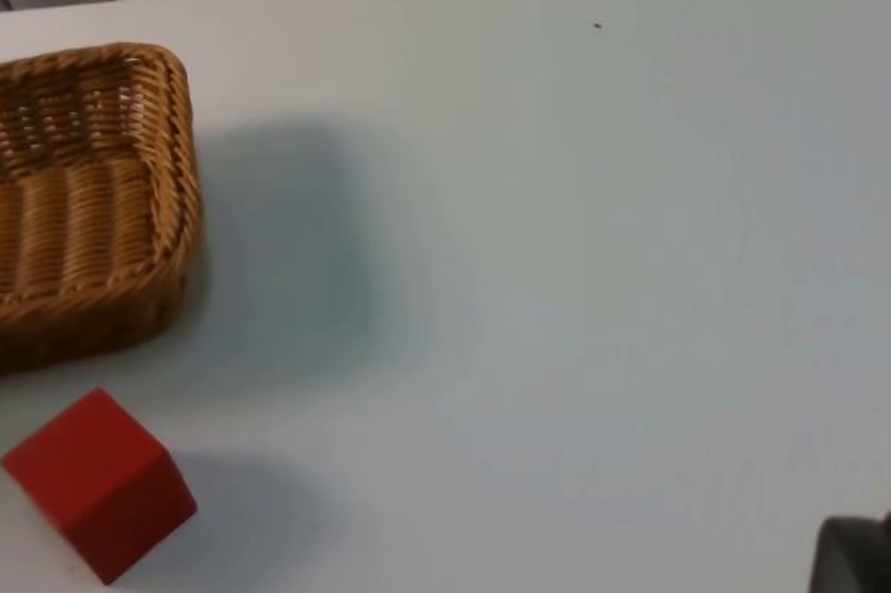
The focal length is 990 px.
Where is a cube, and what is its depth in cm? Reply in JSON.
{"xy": [95, 481], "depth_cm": 39.3}
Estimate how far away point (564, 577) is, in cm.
41.2
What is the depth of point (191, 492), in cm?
44.7
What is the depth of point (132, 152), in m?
0.584
